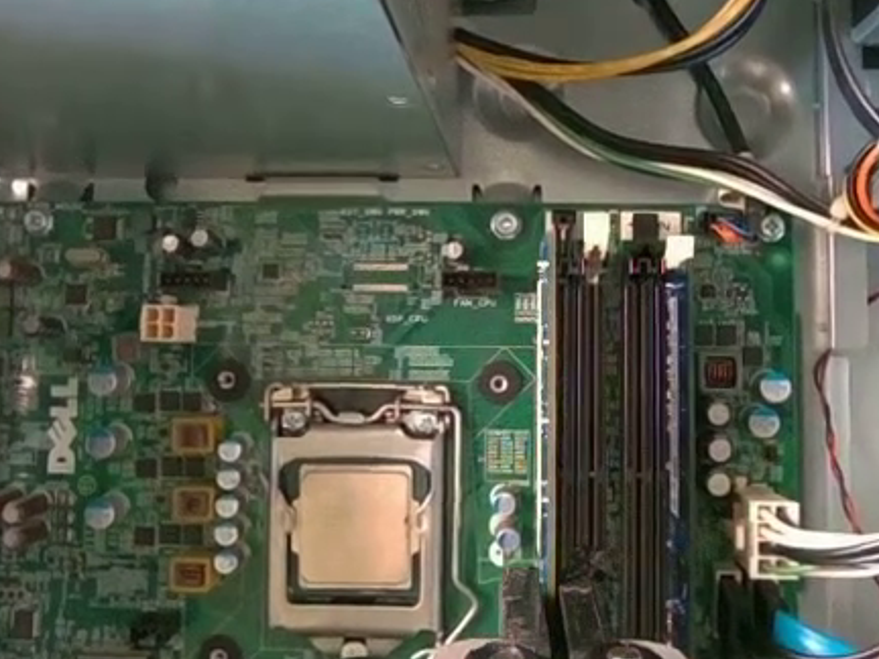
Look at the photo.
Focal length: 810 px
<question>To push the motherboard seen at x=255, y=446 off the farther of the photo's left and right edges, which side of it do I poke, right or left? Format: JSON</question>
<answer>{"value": "left"}</answer>
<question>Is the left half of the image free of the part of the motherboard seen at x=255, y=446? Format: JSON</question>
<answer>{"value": "no"}</answer>
